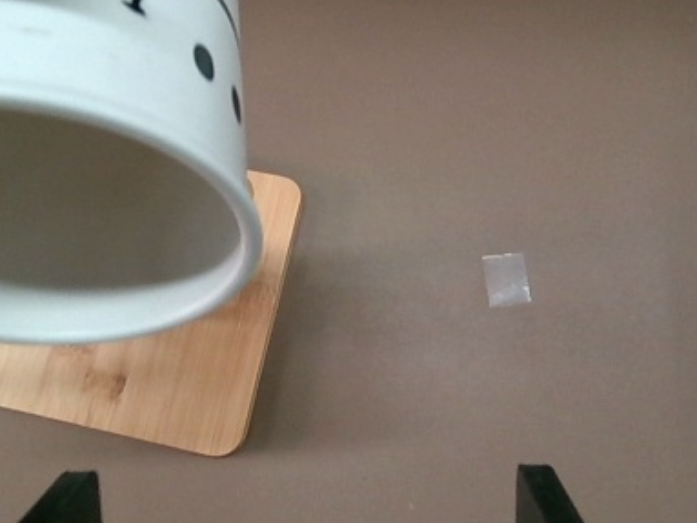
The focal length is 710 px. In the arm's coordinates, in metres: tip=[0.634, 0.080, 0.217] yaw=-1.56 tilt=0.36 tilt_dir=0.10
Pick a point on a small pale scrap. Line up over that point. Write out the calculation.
Small pale scrap: at (506, 281)
Spot straight below the gripper: (355, 444)
Gap right in the image ≈ 0.089 m
Gap up in the image ≈ 0.088 m
Image right, in the arm's axes = (cos(yaw), sin(yaw)) = (cos(-1.56), sin(-1.56)) = (0.011, -1.000)
Image up, in the arm's axes = (-sin(yaw), cos(yaw)) = (1.000, 0.011)
Move = gap right · image right + gap up · image up = 0.089 · (0.011, -1.000) + 0.088 · (1.000, 0.011) = (0.089, -0.088) m
New position = tip + move = (0.634, 0.080) + (0.089, -0.088) = (0.723, -0.008) m
Length of the move = √(0.089² + (-0.088)²) = 0.125 m
Lined up before moving (within 0.02 m)? 0.125 ≥ 0.02, so no
